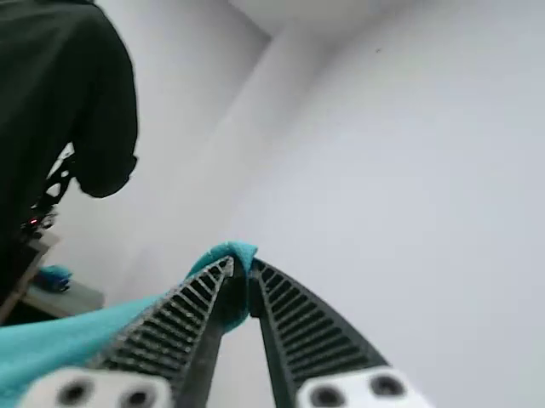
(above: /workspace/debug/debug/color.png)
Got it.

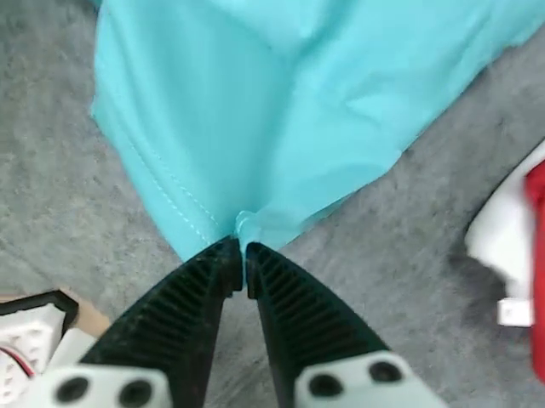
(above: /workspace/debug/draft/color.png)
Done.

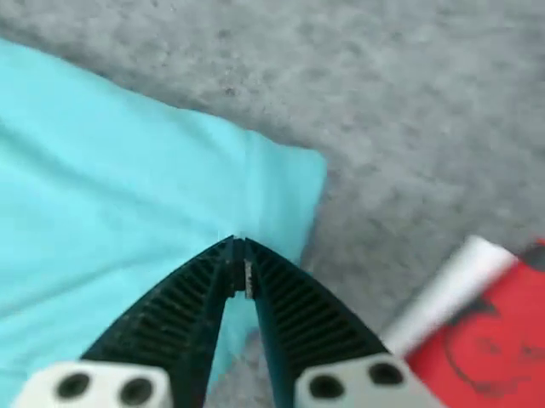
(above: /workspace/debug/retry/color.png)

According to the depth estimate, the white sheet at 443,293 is 14.2 centimeters from the camera.
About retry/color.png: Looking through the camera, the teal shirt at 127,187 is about 12.1 centimeters away.
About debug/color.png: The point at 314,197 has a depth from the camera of 107.1 centimeters.
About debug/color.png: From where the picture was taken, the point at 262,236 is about 119.8 centimeters away.
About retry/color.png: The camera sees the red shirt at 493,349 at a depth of 12.4 centimeters.
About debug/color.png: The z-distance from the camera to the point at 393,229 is 75.4 centimeters.
